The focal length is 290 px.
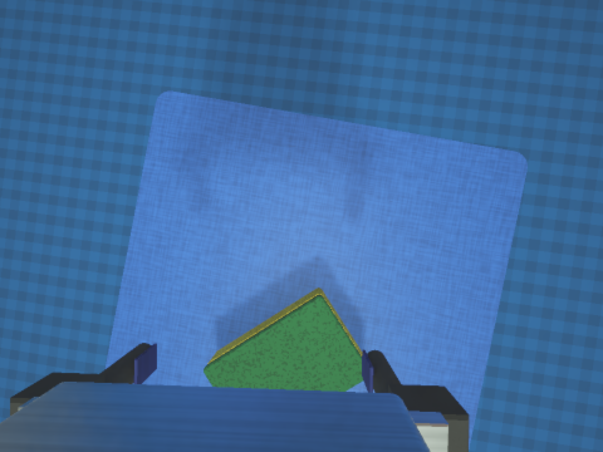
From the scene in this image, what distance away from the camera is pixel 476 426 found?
215mm

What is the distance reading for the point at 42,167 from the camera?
0.742 ft

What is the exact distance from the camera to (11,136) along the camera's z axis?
227 millimetres

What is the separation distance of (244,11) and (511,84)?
20.3cm

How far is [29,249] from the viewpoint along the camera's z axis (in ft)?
0.743

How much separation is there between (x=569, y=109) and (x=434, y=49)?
104 mm

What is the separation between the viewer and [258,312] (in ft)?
0.720

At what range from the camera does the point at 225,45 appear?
0.725 ft

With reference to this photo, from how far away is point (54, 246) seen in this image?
0.741 ft

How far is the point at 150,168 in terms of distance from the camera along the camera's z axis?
8.75 inches

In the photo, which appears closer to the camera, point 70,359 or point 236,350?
point 236,350

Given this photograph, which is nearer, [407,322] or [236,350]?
[236,350]

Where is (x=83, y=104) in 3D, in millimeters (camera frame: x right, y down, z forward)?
(-171, -95, 225)

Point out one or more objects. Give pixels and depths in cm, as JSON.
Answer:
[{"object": "sponge", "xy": [292, 352], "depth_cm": 19.0}]

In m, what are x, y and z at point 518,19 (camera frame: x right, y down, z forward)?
(0.155, -0.148, 0.214)

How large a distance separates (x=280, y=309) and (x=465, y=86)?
212 mm

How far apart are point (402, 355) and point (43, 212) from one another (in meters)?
0.297
